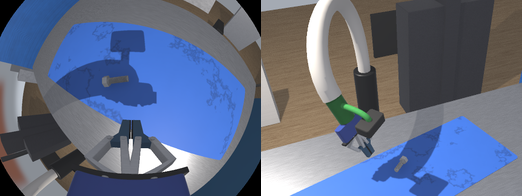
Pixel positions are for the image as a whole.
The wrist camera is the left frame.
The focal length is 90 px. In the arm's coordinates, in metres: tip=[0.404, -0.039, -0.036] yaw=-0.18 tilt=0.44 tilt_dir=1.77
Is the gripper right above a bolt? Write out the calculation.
Bolt: pixel (114, 80)
Going straight down, the gripper lands at: (135, 117)
Error right in the picture ≈ -0.036 m
Error up in the picture ≈ 0.066 m
Picture right, in the arm's axes = (cos(yaw), sin(yaw)) = (cos(-0.18), sin(-0.18)) = (0.984, -0.179)
Picture up, in the arm's axes = (-sin(yaw), cos(yaw)) = (0.179, 0.984)
Move = error right · picture right + error up · picture up = -0.036 · (0.984, -0.179) + 0.066 · (0.179, 0.984) = (-0.024, 0.071) m
Goal = tip + move = (0.404, -0.039) + (-0.024, 0.071) = (0.380, 0.032) m
Length of the move = √((-0.024)² + 0.071²) = 0.075 m
Lined up (within 0.02 m)? 0.075 ≥ 0.02, so no
